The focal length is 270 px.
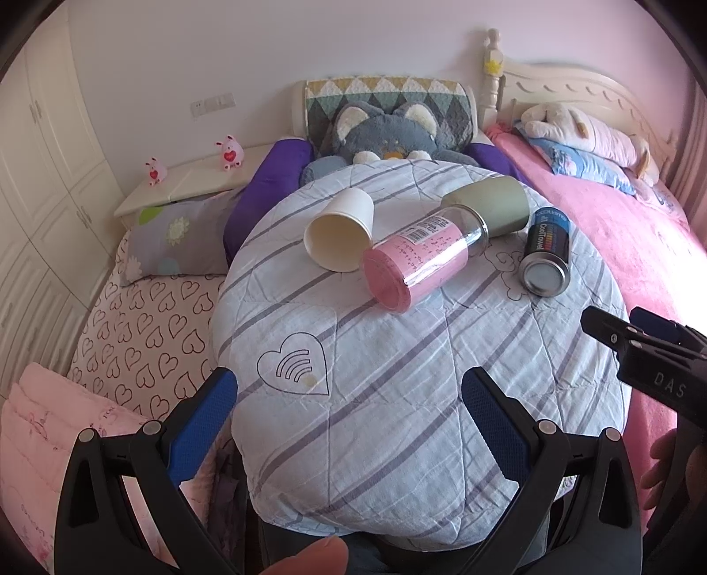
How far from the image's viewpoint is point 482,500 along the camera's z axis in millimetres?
148

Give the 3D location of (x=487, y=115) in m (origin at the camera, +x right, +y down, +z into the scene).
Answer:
(0.637, -0.797, 0.924)

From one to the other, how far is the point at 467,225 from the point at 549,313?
0.457ft

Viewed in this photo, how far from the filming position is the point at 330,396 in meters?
0.216

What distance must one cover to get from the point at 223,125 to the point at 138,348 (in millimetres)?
1089

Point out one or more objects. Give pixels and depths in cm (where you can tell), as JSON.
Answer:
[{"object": "flowered pillow", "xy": [181, 239], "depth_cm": 87.7}, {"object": "heart-print sheet", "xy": [146, 336], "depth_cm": 76.8}, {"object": "grey plush toy", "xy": [385, 133], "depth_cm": 81.1}, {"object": "pink-labelled glass bottle", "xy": [420, 261]}, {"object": "olive green cup", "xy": [491, 204], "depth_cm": 27.8}, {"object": "round striped cushion", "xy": [398, 398], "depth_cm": 21.0}]

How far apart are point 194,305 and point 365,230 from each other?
0.799m

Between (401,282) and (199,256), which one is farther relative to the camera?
(199,256)

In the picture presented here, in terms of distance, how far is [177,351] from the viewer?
73.0 cm

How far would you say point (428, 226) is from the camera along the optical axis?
0.246 metres

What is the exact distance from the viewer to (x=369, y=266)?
0.251 meters

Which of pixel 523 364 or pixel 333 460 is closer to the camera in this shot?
pixel 333 460

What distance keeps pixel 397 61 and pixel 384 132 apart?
0.443m

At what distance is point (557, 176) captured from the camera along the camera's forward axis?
28.23 inches

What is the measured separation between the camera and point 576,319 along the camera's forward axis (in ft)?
0.765

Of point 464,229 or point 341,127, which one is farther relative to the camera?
point 341,127

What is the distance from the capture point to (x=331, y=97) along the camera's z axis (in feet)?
2.810

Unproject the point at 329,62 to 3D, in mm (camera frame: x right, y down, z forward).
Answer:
(-75, -976, 857)
